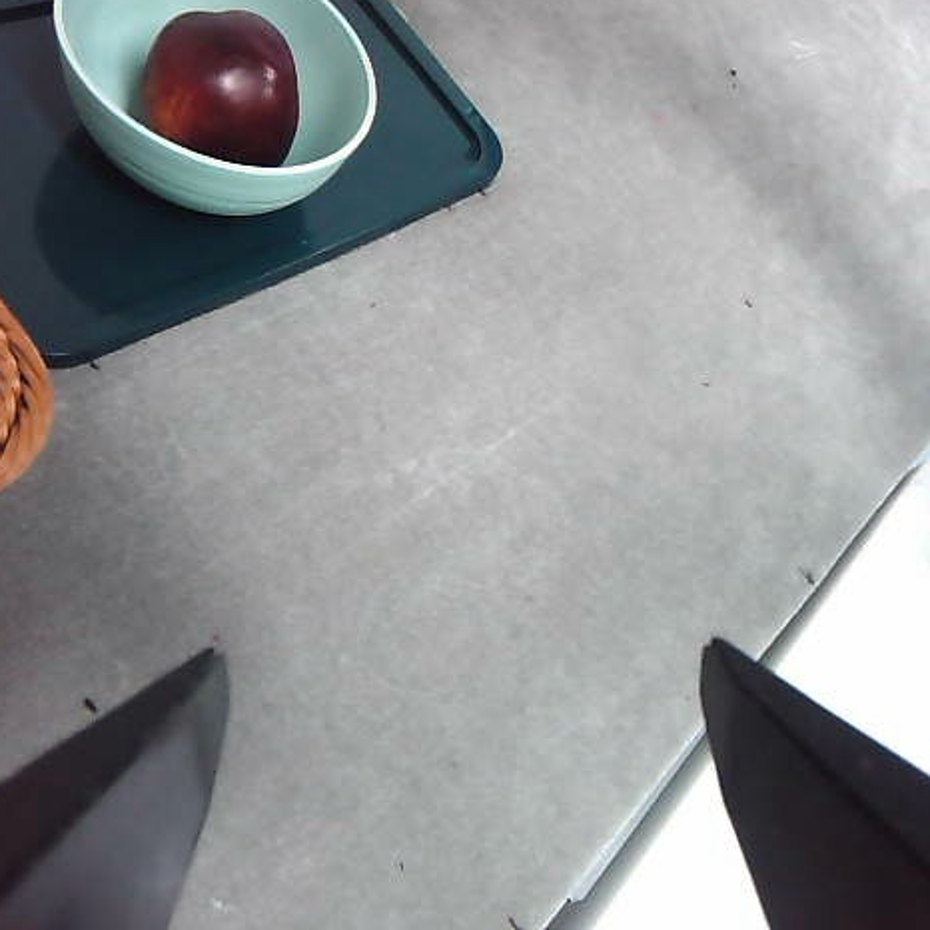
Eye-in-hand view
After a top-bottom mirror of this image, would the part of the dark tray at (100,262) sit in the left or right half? Left
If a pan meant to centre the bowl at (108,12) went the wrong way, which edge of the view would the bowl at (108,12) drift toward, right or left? Left
